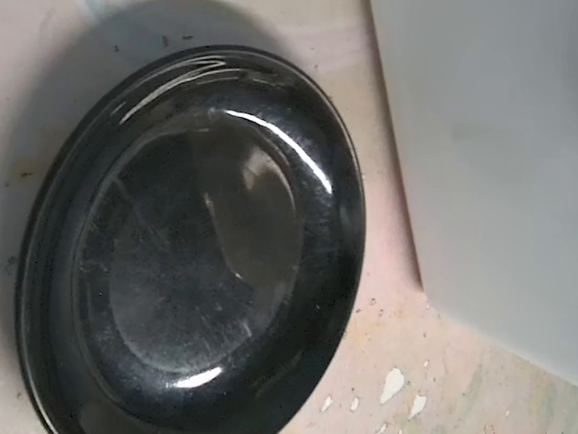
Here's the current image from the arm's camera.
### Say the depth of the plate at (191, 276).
20.3 centimetres

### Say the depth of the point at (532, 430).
47.9 centimetres

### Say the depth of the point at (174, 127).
17.9 centimetres

